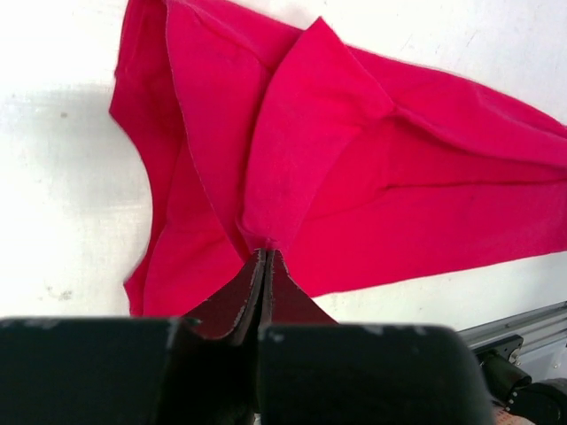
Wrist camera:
Question: Pick the nearer of the spot at pixel [122, 256] and the spot at pixel [515, 99].
Answer: The spot at pixel [122, 256]

Question: Can you tell me whether the spot at pixel [241, 17] or the spot at pixel [359, 108] is closer to the camera?
Answer: The spot at pixel [241, 17]

Question: How far would I have to move to get from the spot at pixel [280, 180] to the spot at pixel [24, 185] in a straight line?
Answer: 17.0cm

Question: What's the depth of the spot at pixel [120, 50] in this frame?
Answer: 22.3cm

Question: So how far away from us is the spot at pixel [24, 185] in this picture?
Answer: 22.3cm

Question: What's the depth to the spot at pixel [280, 180]?
Answer: 26.1cm

